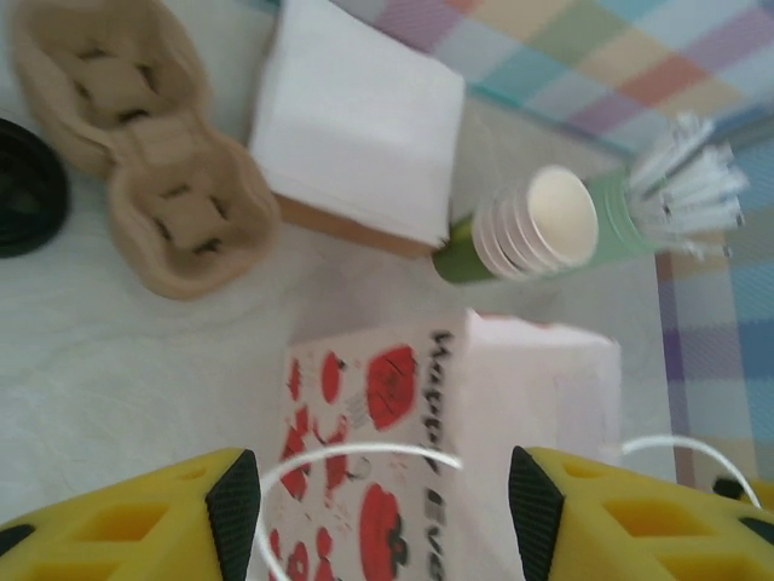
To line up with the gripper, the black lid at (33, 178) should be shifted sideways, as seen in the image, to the right.
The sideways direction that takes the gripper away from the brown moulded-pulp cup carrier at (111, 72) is right.
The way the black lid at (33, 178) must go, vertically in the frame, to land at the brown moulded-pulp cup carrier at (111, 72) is up.
